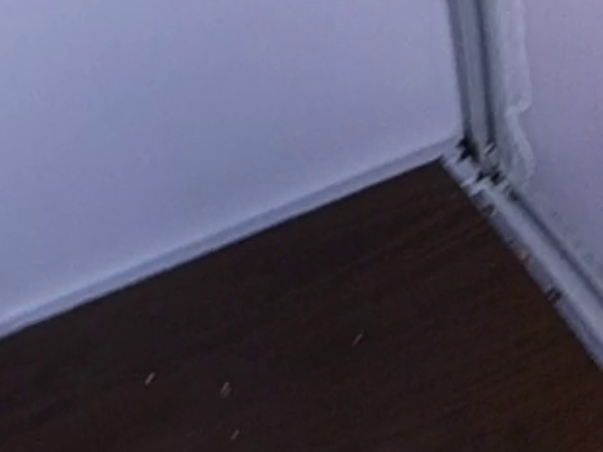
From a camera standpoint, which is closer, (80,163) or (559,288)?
(559,288)

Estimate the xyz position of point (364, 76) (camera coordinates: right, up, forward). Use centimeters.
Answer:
(4.8, 11.5, 49.4)

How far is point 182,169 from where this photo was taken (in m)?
0.492

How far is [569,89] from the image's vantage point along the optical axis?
1.324 ft

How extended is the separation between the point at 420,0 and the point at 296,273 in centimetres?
22.4

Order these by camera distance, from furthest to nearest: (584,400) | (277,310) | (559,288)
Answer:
(277,310), (559,288), (584,400)

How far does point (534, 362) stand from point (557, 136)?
0.165 metres

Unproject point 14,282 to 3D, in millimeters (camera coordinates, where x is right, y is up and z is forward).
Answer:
(-236, -46, 504)

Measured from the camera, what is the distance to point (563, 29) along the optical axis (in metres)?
0.384

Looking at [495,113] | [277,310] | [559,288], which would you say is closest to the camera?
[559,288]

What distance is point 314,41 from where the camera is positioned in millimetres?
463

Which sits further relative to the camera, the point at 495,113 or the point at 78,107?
the point at 495,113

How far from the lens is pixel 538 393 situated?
14.26 inches

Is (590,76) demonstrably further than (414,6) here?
No

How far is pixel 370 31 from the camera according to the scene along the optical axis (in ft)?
1.547

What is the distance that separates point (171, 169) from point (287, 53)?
0.123 m

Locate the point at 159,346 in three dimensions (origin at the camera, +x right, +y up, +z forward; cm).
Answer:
(-10.2, -8.7, 45.8)

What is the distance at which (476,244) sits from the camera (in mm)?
458

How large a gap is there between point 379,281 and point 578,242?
6.08 inches

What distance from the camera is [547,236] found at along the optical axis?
1.547ft

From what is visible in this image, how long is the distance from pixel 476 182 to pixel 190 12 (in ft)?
0.828

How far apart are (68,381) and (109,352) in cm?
3.8

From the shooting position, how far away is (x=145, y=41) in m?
0.423
